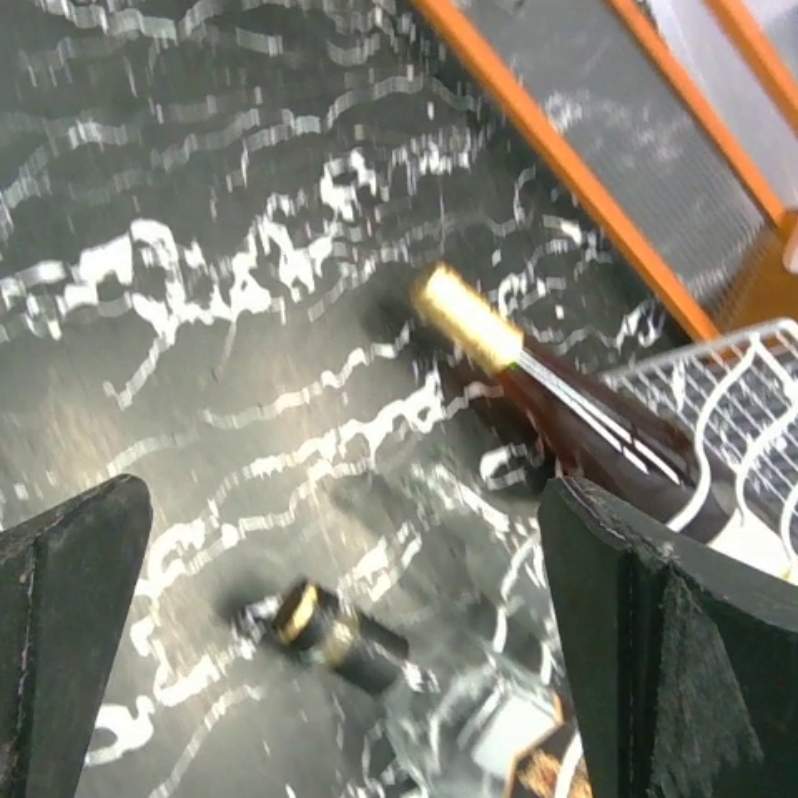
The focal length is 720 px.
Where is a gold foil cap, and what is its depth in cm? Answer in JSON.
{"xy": [448, 303], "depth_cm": 38.2}
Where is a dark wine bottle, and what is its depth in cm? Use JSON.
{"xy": [619, 448], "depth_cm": 40.6}
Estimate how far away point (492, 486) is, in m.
0.427
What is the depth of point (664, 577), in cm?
9.1
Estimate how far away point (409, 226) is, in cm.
43.3
